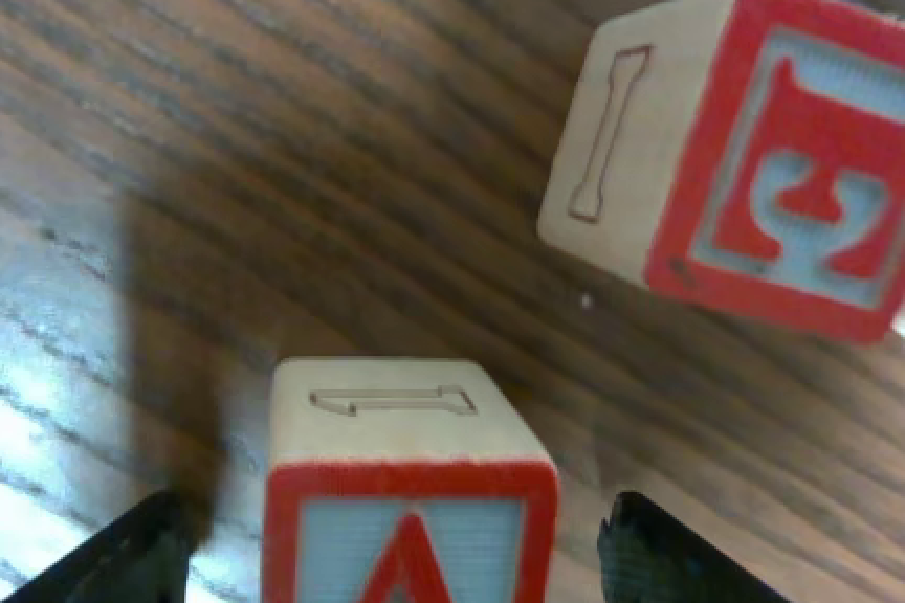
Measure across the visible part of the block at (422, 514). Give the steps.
Actual size ≈ 2.8 cm
Edge pixels: (266, 510), (553, 519)
Size in the image = √((553 − 266)² + (519 − 510)²) = 287 px
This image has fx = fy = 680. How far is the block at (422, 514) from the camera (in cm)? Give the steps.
Distance = focal length × actual size ÷ size in the image = 680 × 2.8 ÷ 287 = 6.6 cm
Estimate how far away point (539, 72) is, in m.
0.088
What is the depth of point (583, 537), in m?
0.106
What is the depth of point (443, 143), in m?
0.089
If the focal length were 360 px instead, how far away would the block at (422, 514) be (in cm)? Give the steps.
Distance = focal length × actual size ÷ size in the image = 360 × 2.8 ÷ 287 = 3.5 cm
